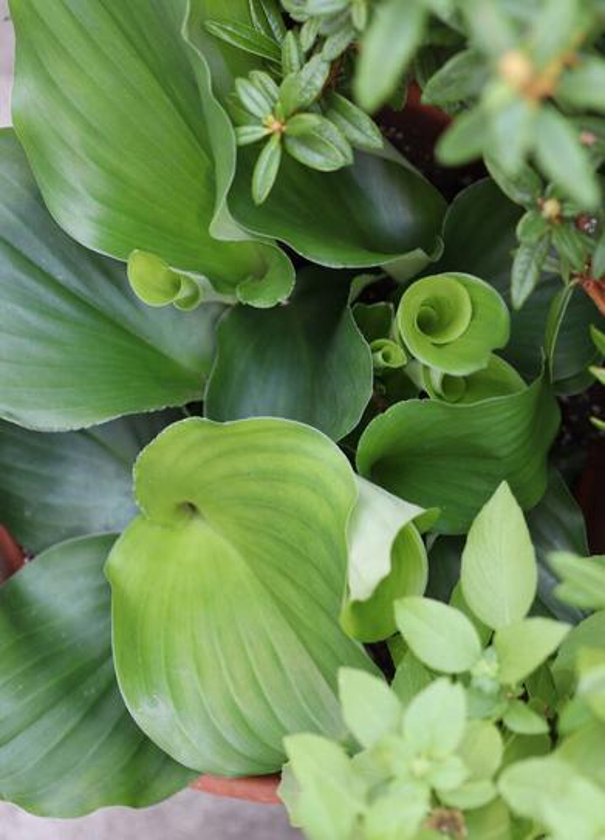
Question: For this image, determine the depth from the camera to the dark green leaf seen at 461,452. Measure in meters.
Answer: 0.689 meters

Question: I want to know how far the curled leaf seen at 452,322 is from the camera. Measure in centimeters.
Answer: 67.2 centimeters

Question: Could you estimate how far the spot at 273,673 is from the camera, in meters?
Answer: 0.675 meters

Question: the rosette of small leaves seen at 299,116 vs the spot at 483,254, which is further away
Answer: the spot at 483,254

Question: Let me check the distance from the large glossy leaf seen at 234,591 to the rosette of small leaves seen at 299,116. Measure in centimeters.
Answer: 19.9 centimeters

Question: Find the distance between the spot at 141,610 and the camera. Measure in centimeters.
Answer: 68.7 centimeters

